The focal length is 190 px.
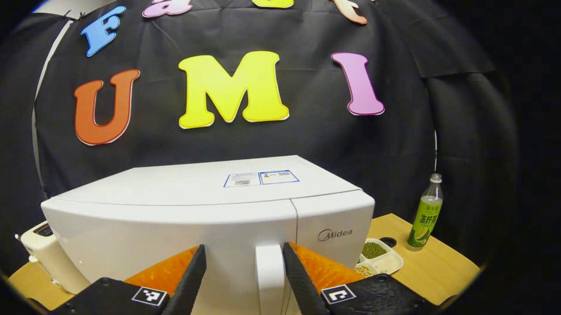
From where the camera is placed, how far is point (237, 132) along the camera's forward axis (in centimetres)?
55.7

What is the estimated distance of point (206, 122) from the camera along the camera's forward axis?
53.1cm

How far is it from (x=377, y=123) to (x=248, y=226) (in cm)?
65.5

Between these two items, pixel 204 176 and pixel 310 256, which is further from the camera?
pixel 204 176

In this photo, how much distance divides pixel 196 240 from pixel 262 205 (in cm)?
6.7

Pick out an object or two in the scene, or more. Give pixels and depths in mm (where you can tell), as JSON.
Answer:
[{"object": "wooden tabletop", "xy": [432, 272]}, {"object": "white toaster", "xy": [45, 249]}, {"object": "green drink bottle", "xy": [426, 213]}, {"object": "compartmented food tray", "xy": [380, 261], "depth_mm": 303}]

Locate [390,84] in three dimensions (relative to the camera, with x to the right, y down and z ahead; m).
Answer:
(0.460, -0.335, 0.622)

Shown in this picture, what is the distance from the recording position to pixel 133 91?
1.463 ft

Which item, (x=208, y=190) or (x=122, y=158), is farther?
(x=122, y=158)

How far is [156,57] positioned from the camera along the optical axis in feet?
1.515

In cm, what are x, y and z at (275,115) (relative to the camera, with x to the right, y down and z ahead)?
(-1.3, -15.0, 58.0)

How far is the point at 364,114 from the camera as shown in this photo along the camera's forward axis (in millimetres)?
618

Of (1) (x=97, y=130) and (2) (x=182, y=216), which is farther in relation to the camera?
(1) (x=97, y=130)

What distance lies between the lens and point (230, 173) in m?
0.266

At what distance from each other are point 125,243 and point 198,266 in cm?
9.3

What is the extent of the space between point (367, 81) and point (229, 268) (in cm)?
75.3

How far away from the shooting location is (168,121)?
1.625 feet

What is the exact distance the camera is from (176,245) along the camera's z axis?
0.423ft
